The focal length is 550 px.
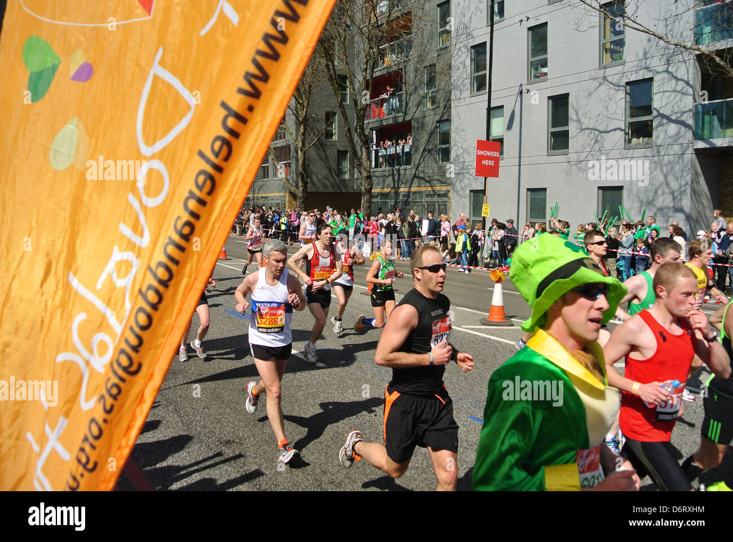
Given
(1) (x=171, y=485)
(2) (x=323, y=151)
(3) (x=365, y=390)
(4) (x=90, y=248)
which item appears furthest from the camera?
(2) (x=323, y=151)

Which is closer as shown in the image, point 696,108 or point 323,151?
point 696,108

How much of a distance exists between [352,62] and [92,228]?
5036cm

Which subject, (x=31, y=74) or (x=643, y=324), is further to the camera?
(x=643, y=324)

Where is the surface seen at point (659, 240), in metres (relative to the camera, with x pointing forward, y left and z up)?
(5.91, -3.16, 0.33)

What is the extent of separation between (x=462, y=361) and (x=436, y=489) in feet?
3.39

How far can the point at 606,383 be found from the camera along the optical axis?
246 cm

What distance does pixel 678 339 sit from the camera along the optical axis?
3686 millimetres

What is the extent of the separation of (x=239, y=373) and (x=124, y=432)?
6.77 meters

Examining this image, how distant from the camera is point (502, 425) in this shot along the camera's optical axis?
2.19 meters

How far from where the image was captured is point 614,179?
22.2 m

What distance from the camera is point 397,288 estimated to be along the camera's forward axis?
640 inches

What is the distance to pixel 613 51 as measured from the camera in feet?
73.2

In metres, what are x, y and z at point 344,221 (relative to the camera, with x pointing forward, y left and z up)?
(33.09, 1.34, 2.98)

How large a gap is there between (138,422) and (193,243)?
1.54 feet

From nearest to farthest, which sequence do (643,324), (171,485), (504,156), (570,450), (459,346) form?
(570,450)
(643,324)
(171,485)
(459,346)
(504,156)

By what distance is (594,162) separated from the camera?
22.9 m

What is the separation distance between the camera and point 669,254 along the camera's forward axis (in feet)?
18.7

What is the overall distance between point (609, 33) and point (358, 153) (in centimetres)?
2567

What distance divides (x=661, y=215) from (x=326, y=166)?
31519 mm

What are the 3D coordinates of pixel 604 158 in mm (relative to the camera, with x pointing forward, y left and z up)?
(22641, -9816, 4646)

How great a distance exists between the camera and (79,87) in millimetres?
1445

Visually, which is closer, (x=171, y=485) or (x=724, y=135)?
(x=171, y=485)
